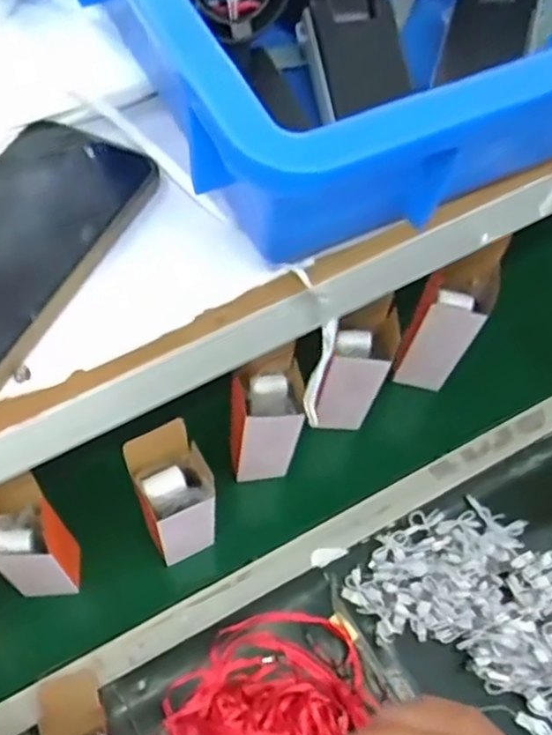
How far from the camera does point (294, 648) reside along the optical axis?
72.4cm

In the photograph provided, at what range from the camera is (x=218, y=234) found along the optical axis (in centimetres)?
32.8

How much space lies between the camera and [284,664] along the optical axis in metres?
0.711

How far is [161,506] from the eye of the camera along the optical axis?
62.6 centimetres

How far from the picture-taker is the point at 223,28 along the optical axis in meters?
0.304

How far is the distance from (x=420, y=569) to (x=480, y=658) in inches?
4.36

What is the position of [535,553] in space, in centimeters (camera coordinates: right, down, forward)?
(29.8, 21.8, 79.2)

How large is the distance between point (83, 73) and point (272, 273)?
0.144 meters

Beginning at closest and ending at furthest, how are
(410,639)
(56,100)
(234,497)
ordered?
(56,100) < (410,639) < (234,497)

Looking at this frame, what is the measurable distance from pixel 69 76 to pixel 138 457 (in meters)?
0.345

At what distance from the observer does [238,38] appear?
305mm

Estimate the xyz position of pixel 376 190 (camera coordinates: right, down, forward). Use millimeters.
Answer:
(42, -74, 306)

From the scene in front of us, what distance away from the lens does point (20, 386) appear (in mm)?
276

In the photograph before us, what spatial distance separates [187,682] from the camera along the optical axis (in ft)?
2.281

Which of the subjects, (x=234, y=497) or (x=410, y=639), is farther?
(x=234, y=497)

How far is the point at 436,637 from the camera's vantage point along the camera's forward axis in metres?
0.737

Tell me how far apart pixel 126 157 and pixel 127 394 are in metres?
0.116

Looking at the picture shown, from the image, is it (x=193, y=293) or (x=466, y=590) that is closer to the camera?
(x=193, y=293)

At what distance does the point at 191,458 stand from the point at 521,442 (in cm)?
47.2

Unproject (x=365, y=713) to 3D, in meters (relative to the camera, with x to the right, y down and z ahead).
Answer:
(0.095, 0.368, 0.693)

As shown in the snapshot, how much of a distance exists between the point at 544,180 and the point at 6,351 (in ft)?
0.935

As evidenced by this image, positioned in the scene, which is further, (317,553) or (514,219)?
(317,553)

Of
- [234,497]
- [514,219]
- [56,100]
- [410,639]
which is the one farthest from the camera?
[234,497]
